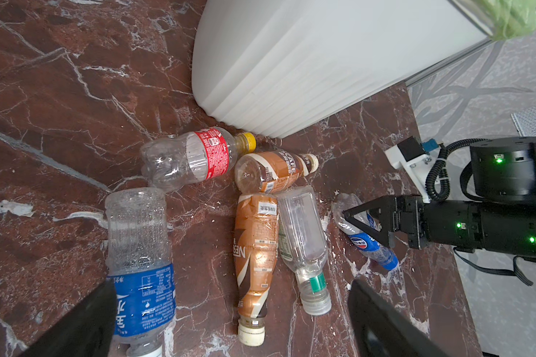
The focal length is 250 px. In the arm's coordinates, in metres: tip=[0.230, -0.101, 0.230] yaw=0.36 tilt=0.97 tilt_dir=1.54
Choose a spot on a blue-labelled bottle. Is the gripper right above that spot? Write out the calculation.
Blue-labelled bottle: at (140, 271)
Going straight down, the gripper lands at: (145, 281)
Error right in the image ≈ -0.005 m
Error up in the image ≈ 0.007 m
Image right, in the arm's axes = (cos(yaw), sin(yaw)) = (cos(0.36), sin(0.36)) = (0.936, 0.352)
Image up, in the arm's axes = (-sin(yaw), cos(yaw)) = (-0.352, 0.936)
Move = error right × image right + error up × image up = -0.005 × (0.936, 0.352) + 0.007 × (-0.352, 0.936) = (-0.007, 0.005) m
Goal = tip + move = (0.230, -0.101) + (-0.007, 0.005) = (0.223, -0.096) m
Length of the move = √((-0.007)² + 0.005²) = 0.009 m
Lined up (within 0.02 m)? 0.009 < 0.02, so yes
